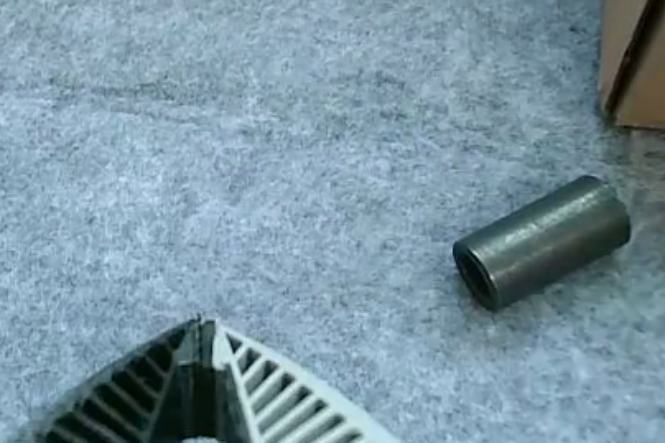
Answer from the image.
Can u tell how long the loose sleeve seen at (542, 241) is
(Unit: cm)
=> 3.6 cm
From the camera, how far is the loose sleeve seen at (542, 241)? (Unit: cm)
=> 15.8 cm
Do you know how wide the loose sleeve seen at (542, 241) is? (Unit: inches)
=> 0.6 in
